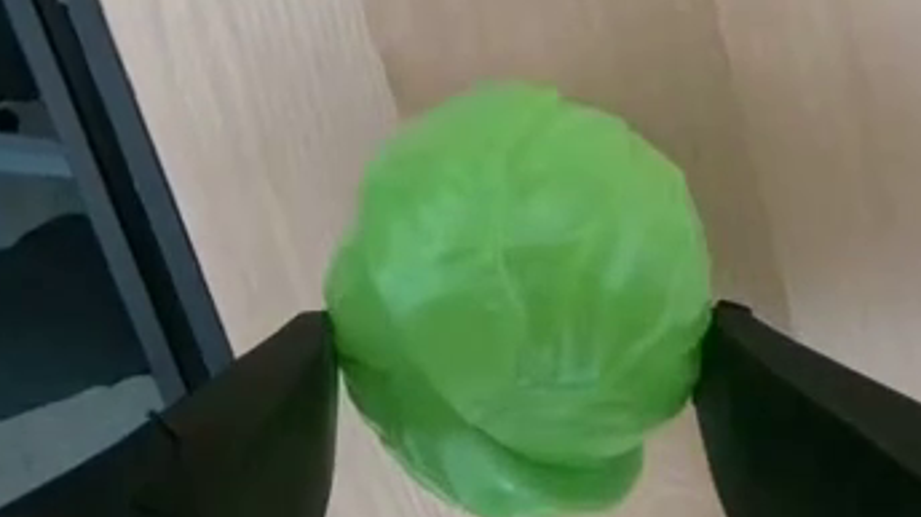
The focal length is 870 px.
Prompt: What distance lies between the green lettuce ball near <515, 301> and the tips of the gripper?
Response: 1.8 centimeters

